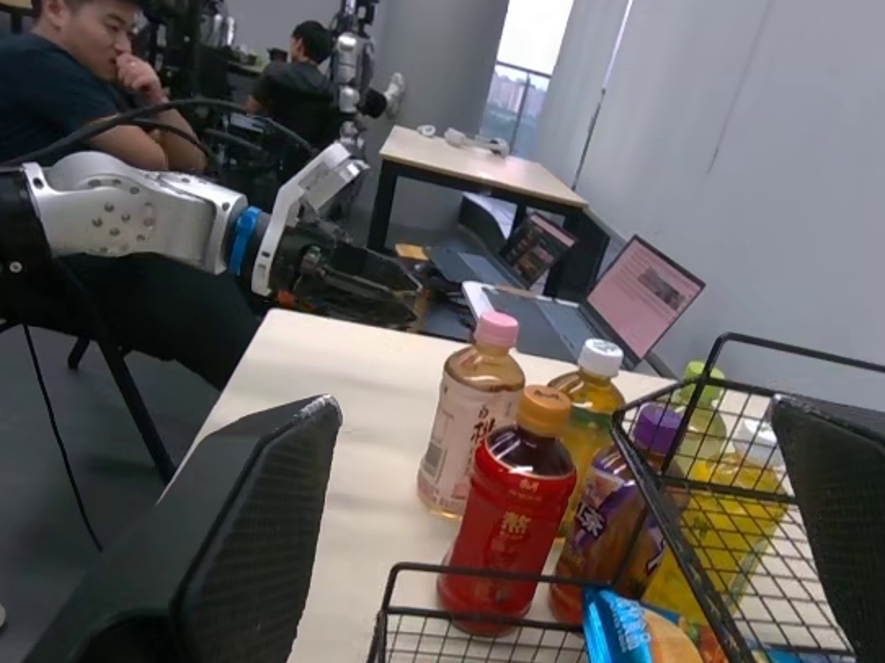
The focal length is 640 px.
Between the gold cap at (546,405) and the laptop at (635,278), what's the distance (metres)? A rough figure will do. about 1.10 metres
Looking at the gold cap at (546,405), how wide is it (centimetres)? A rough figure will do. about 3 centimetres
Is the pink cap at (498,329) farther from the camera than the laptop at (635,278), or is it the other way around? the laptop
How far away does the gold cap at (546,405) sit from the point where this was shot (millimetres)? about 357 millimetres
